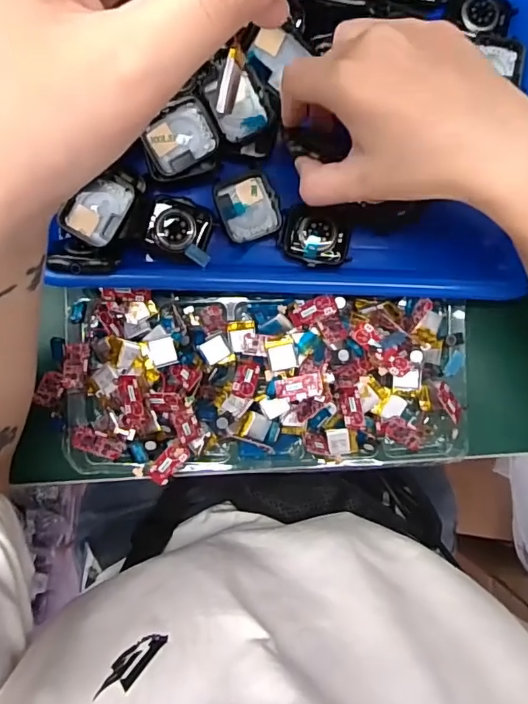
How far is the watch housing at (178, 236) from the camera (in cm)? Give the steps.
Opposite edges: (148, 221), (210, 238)
Real span ~ 4.0 cm
Apparent span = sqrt((210 - 148)**2 + (238 - 221)**2) = 64 px
Focal length ~ 520 px
Distance = focal length * real span / apparent span = 520 * 4.0 / 64 = 32.5 cm
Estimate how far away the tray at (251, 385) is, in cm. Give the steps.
Opposite edges: (37, 384), (467, 398)
Real span ~ 27.7 cm
Apparent span = sqrt((467 - 37)**2 + (398 - 384)**2) = 430 px
Distance = focal length * real span / apparent span = 520 * 27.7 / 430 = 33.5 cm
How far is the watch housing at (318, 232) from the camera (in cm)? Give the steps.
Opposite edges: (279, 236), (350, 235)
Real span ~ 4.5 cm
Apparent span = sqrt((350 - 279)**2 + (236 - 235)**2) = 71 px
Distance = focal length * real span / apparent span = 520 * 4.5 / 71 = 33.0 cm
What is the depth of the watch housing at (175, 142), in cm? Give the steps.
Opposite edges: (147, 154), (211, 120)
Real span ~ 4.4 cm
Apparent span = sqrt((211 - 147)**2 + (154 - 120)**2) = 72 px
Distance = focal length * real span / apparent span = 520 * 4.4 / 72 = 31.8 cm
